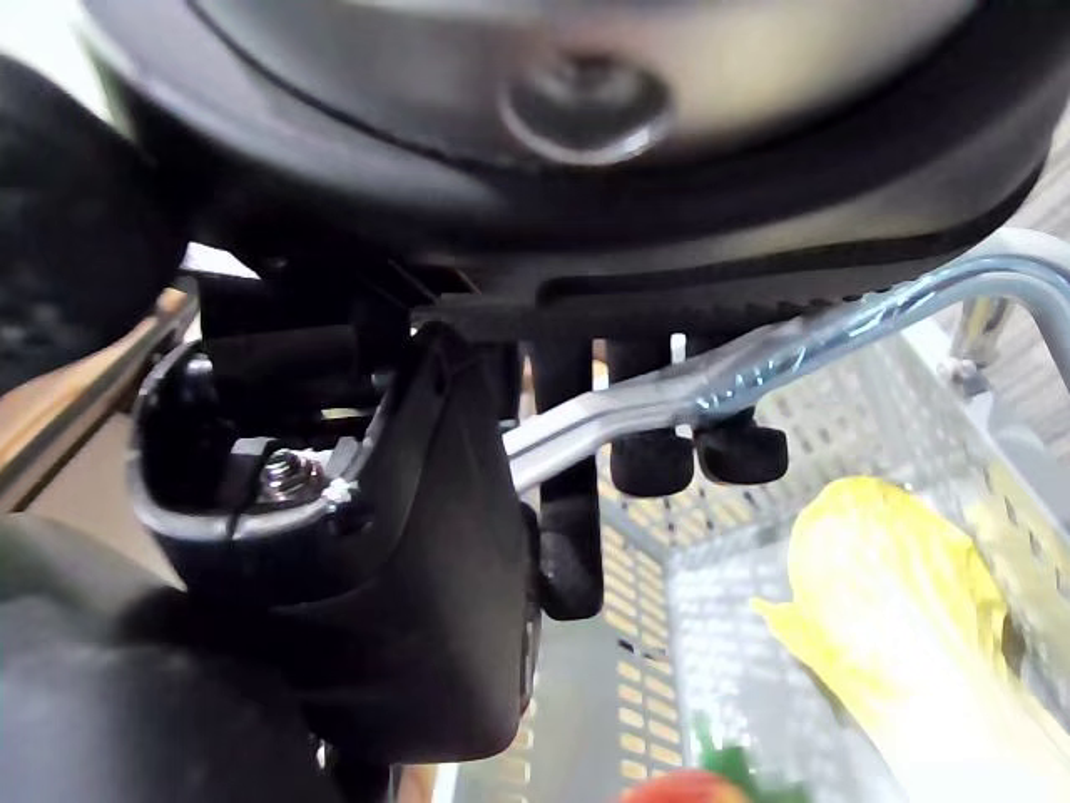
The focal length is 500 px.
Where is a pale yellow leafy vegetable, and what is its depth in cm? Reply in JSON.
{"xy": [927, 693], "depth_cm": 21.1}
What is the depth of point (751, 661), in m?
0.29
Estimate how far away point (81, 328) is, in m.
0.05
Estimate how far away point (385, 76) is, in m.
0.04
